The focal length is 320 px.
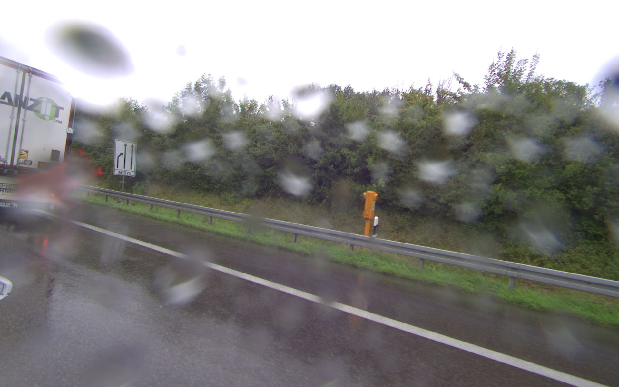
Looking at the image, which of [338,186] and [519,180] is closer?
[519,180]

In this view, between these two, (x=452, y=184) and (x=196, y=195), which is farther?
(x=196, y=195)

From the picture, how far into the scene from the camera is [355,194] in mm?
14096

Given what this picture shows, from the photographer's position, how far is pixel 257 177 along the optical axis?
1697cm

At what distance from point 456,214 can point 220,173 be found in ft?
40.4

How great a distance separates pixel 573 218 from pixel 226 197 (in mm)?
15056

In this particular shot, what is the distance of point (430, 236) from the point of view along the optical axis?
11799 mm

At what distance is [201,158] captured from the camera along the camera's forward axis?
1843cm

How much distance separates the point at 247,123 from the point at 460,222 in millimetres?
12050

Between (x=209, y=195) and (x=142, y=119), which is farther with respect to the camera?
(x=142, y=119)

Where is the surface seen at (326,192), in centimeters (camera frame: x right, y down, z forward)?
(69, -44, 1454)

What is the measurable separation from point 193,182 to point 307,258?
41.7ft

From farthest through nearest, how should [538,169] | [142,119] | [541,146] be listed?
[142,119], [541,146], [538,169]

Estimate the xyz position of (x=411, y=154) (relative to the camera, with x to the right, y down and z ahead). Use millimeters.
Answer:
(3932, -1795, 12409)

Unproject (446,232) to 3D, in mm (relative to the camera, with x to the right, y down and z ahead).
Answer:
(5002, 1067, 11709)

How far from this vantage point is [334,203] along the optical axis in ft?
47.3

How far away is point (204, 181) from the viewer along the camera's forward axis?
18.7 metres

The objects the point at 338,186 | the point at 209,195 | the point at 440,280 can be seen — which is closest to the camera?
the point at 440,280

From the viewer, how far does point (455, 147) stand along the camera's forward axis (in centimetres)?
1176

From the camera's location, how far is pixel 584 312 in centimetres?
622

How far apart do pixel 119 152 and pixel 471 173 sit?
61.1 ft

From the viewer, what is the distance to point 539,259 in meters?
9.70

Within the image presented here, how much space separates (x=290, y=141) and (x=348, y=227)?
516cm
